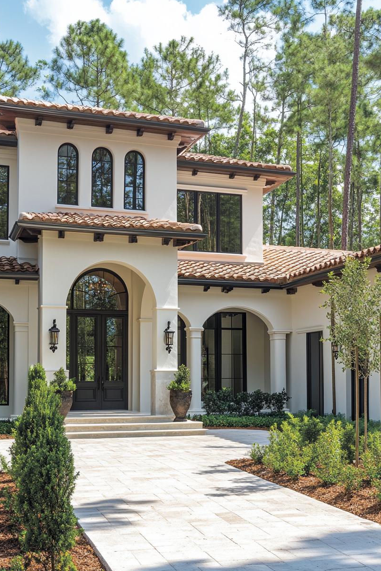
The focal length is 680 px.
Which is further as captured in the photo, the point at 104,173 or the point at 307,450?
the point at 104,173

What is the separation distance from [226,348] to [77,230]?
6.73m

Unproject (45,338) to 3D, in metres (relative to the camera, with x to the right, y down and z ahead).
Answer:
(-3.12, 1.15, 14.75)

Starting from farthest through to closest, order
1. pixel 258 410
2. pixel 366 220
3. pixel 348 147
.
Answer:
pixel 366 220
pixel 348 147
pixel 258 410

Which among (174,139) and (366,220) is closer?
(174,139)

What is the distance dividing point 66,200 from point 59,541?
41.4 ft

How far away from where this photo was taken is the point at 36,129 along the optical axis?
16568 millimetres

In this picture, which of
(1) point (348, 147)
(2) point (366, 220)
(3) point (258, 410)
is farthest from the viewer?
(2) point (366, 220)

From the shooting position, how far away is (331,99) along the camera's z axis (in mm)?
27338

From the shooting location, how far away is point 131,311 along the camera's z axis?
1759 centimetres

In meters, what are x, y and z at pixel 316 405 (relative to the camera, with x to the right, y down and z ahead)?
(3.30, 3.17, 17.99)

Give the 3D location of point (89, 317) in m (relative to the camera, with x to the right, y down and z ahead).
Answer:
(-2.56, 0.82, 17.39)

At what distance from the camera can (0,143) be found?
55.5ft

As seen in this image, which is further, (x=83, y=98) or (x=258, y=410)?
(x=83, y=98)

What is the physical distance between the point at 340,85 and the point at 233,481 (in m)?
21.2

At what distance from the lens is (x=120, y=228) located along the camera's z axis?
598 inches

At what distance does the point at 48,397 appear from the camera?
630 centimetres

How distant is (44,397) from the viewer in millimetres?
6355

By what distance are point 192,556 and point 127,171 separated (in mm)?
12974

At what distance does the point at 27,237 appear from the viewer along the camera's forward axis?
16.1 meters

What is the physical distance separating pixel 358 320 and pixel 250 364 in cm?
1109

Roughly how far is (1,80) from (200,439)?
23.5m

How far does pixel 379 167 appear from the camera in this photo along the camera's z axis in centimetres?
3557
